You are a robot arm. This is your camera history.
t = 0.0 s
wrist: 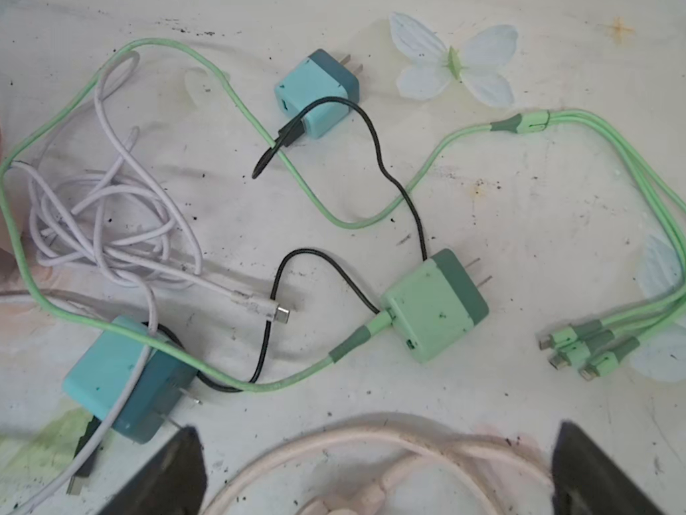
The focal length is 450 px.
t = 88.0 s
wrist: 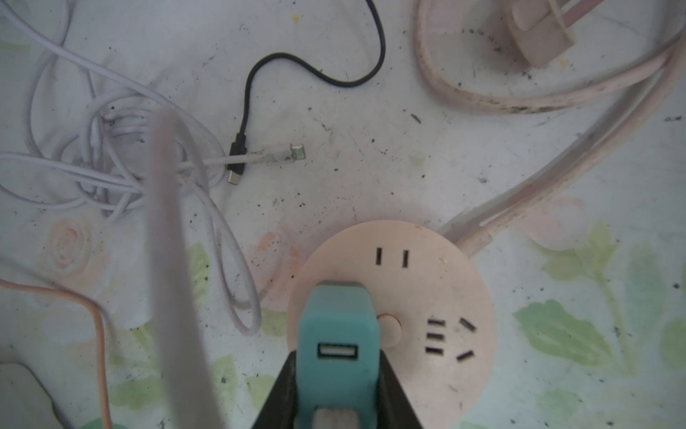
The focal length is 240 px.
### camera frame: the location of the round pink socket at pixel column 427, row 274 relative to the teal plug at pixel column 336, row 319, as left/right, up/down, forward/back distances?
Right 1.7 inches, up 0.2 inches, forward 1.5 inches

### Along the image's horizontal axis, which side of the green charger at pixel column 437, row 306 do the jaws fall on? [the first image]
Left

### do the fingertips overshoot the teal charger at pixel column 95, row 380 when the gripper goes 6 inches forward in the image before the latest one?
Yep

